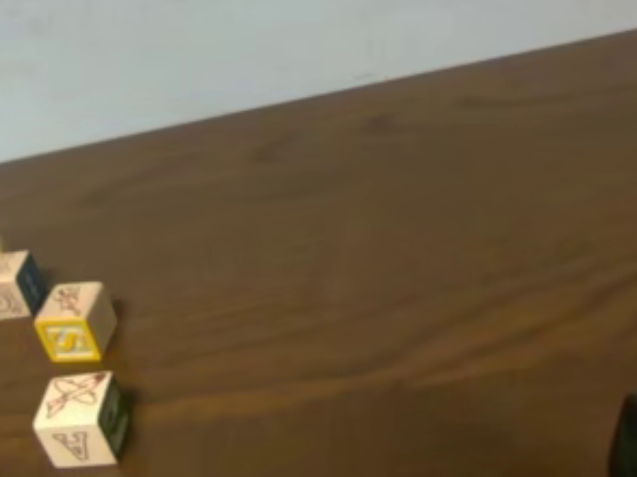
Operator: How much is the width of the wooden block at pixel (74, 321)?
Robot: Probably around 0.042m.
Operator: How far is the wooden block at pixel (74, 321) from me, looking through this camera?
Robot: It's 0.367m away.
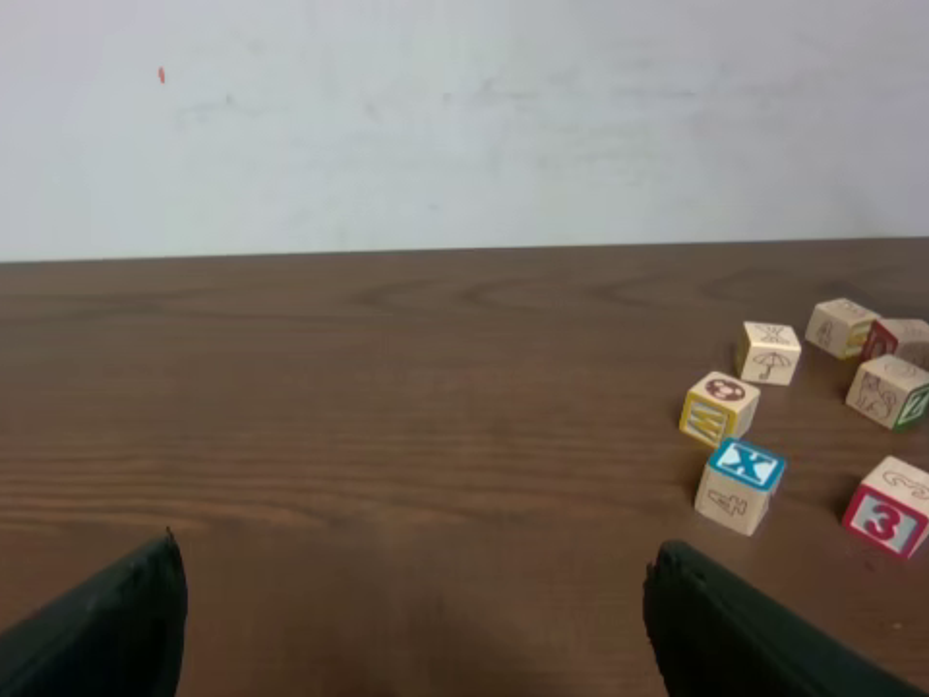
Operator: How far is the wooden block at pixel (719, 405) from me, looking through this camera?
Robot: It's 0.345m away.
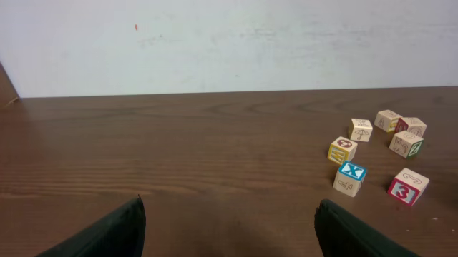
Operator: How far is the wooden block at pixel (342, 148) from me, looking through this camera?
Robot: It's 0.345m away.
